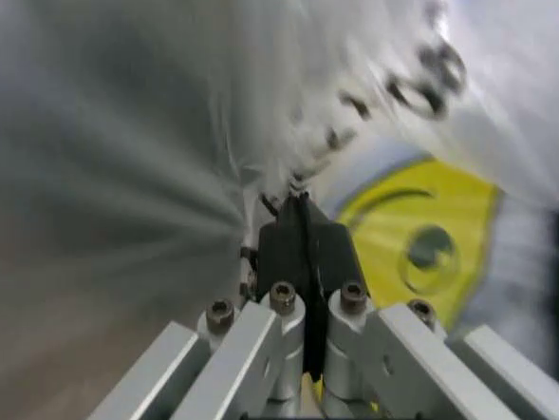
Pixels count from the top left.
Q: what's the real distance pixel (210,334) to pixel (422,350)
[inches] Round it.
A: 2 in
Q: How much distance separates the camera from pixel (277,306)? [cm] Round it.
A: 9 cm
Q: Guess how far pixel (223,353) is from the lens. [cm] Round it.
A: 7 cm
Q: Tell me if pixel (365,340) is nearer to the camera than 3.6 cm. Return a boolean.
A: false
